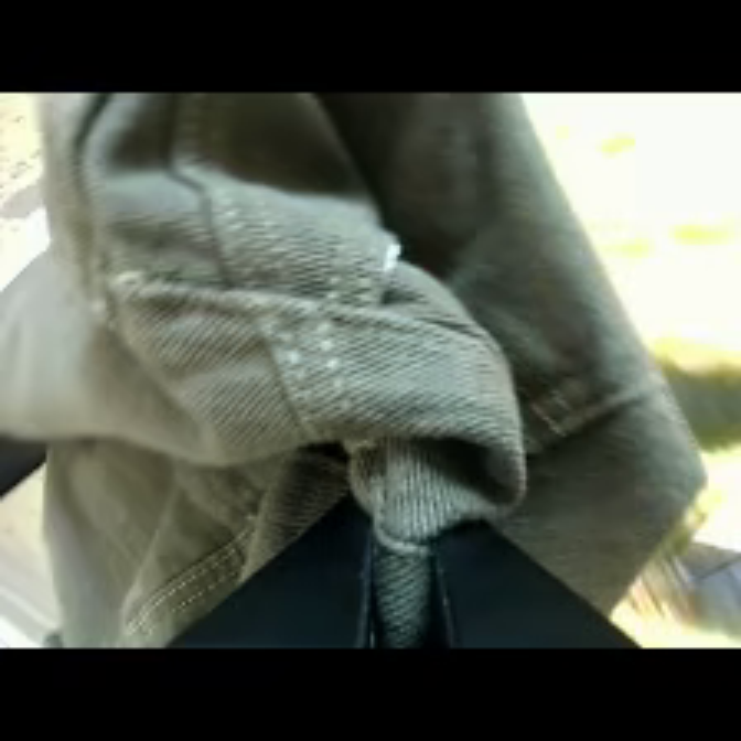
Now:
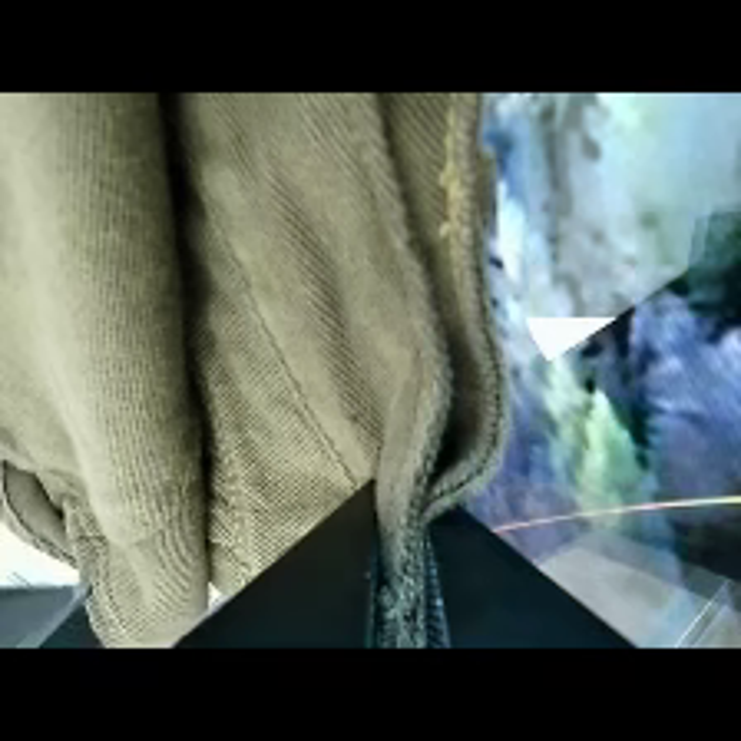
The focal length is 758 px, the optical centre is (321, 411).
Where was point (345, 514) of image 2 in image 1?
on the gripper
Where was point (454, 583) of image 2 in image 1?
on the gripper
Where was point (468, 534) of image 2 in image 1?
on the gripper
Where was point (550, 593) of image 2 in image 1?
on the gripper
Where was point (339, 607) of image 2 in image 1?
on the gripper
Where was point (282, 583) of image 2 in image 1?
on the gripper
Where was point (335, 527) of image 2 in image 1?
on the gripper
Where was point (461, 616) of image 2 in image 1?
on the gripper
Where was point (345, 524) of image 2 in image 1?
on the gripper
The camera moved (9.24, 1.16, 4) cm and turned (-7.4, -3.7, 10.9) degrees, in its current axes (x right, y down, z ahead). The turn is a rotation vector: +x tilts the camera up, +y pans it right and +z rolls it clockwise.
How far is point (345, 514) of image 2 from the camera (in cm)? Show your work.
Match in image 1: it moves with the camera, so can't triangulate
Estimated depth ~ 14.3 cm
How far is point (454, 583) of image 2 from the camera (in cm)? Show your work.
Match in image 1: it moves with the camera, so can't triangulate
Estimated depth ~ 11.8 cm
